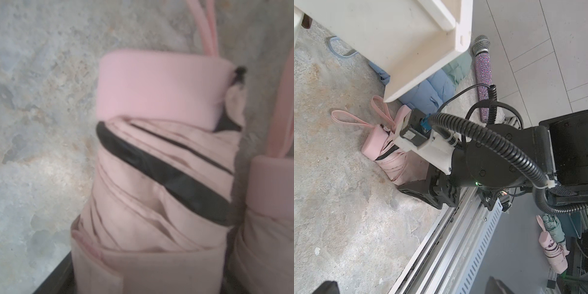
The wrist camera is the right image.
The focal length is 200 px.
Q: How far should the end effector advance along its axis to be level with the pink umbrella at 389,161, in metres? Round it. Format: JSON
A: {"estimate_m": 0.24}
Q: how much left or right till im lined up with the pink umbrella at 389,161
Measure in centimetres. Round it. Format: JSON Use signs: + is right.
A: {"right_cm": -4}
